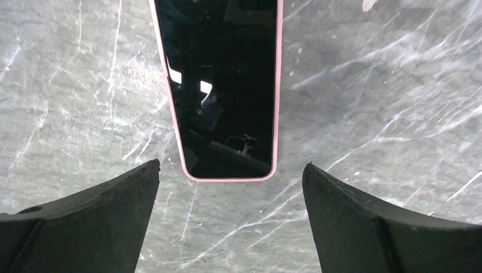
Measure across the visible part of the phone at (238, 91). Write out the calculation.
Physical size ≈ 7.7 cm
Endpoints: (166, 91), (279, 91)
Size in the image = 279 - 166 = 113 px
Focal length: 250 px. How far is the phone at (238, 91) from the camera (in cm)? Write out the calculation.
Depth = focal length × physical size / size in the image = 250 × 7.7 / 113 = 17.0 cm
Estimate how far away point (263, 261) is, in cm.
28.2
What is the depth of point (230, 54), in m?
0.155
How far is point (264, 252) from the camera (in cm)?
27.4
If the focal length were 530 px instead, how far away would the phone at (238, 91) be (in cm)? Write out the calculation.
Depth = focal length × physical size / size in the image = 530 × 7.7 / 113 = 36.1 cm
